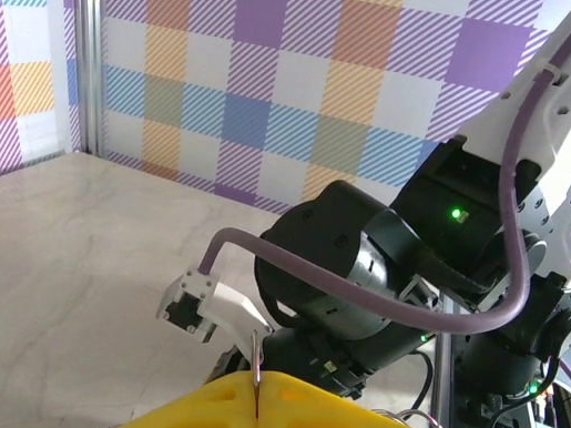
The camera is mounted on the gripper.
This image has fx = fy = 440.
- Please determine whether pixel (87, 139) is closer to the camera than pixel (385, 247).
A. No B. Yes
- A
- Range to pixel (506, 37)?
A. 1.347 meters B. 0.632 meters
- B
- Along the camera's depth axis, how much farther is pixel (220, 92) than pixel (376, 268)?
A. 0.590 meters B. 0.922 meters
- A
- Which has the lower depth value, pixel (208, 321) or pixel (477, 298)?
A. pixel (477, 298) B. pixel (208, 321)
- A
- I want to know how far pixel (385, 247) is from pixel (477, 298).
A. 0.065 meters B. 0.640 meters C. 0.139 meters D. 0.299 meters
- A
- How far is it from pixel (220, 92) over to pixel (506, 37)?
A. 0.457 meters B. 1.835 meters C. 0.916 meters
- A
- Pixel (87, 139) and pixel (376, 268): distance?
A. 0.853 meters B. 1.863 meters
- A
